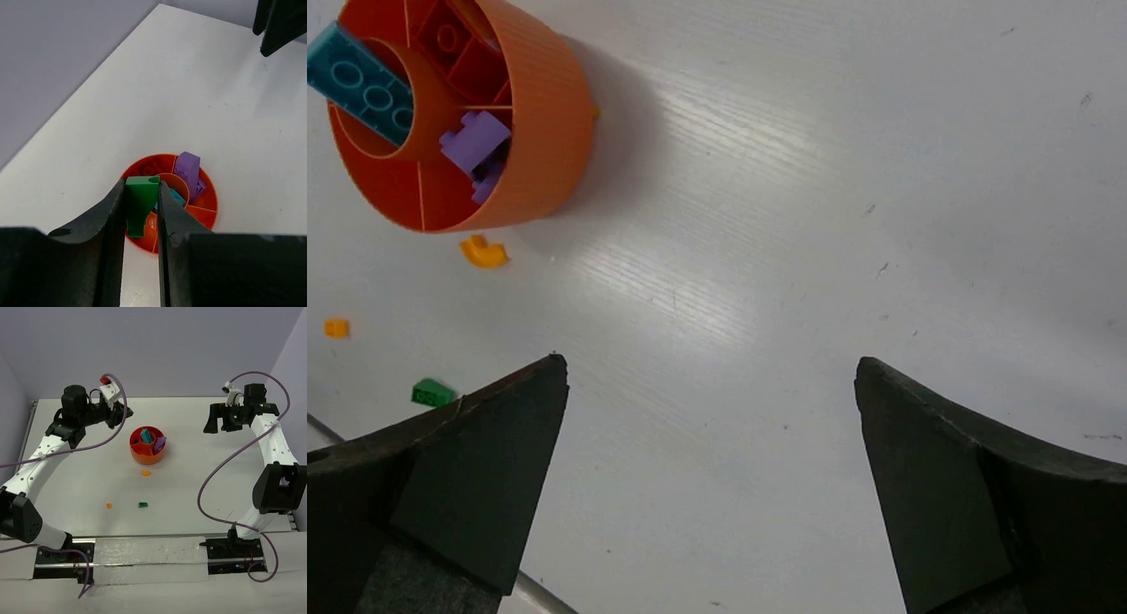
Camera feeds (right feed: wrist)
Q: Is the red brick at (x=450, y=38) to the gripper's left or to its right?
A: Left, that's it.
Q: What's the camera's distance to the red brick at (x=450, y=38), in centimetres?
A: It's about 27 cm away.
